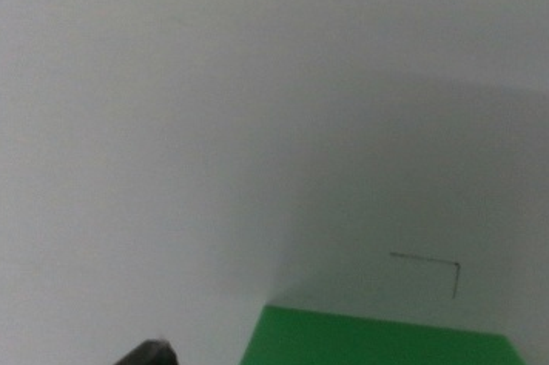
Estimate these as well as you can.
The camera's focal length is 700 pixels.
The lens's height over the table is 14 centimetres.
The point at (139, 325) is 0 centimetres above the table.
